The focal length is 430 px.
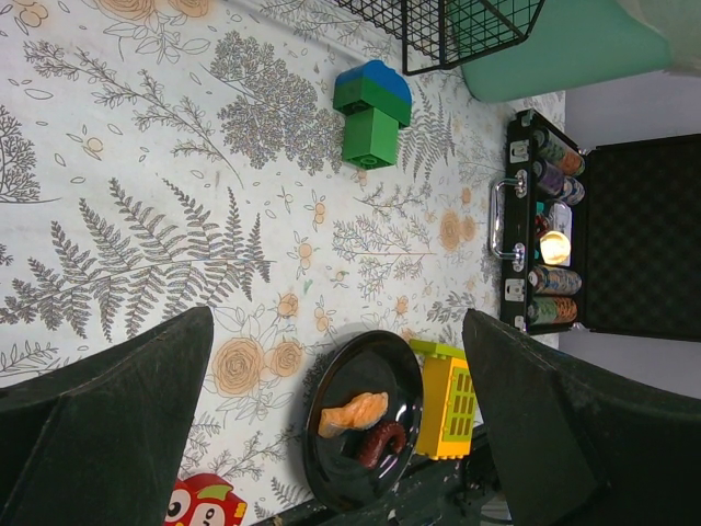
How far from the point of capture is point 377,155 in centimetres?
34.2

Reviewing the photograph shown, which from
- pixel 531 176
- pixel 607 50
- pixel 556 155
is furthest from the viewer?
pixel 556 155

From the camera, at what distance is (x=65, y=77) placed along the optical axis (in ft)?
0.708

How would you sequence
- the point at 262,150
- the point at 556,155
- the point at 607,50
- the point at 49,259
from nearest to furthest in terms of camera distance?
1. the point at 49,259
2. the point at 262,150
3. the point at 607,50
4. the point at 556,155

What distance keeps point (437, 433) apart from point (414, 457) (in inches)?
2.05

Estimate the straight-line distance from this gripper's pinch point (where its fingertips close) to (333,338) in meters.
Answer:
0.208

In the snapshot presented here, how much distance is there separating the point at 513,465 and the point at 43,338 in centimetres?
21.8

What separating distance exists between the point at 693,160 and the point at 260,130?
2.135 ft

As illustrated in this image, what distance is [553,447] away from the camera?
0.087 metres

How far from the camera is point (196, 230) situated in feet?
0.877

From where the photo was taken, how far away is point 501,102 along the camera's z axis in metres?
0.566

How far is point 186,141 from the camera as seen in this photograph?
0.262m

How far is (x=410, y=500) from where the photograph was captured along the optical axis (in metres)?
0.440

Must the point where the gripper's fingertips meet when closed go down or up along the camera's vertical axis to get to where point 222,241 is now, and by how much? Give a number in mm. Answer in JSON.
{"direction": "up", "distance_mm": 35}

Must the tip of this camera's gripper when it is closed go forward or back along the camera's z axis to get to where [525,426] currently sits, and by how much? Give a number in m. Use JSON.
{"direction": "back", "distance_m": 0.049}

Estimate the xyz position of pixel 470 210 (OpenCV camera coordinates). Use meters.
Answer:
(0.153, -0.067, 0.512)

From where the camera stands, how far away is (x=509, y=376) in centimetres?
10.9

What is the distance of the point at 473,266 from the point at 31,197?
17.36 inches

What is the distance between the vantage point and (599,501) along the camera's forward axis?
7.3 centimetres

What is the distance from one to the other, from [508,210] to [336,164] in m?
0.306

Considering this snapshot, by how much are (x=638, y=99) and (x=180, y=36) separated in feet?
2.481

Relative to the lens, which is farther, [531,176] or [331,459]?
[531,176]

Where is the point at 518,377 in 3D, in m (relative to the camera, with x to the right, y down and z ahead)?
(0.043, 0.027, 0.104)

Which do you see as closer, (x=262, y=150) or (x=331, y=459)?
(x=262, y=150)

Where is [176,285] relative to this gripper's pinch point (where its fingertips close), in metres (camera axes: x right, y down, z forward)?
(-0.098, -0.007, 0.110)

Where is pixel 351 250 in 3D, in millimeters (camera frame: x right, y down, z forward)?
(8, -14, 367)

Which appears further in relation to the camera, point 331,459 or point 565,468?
point 331,459
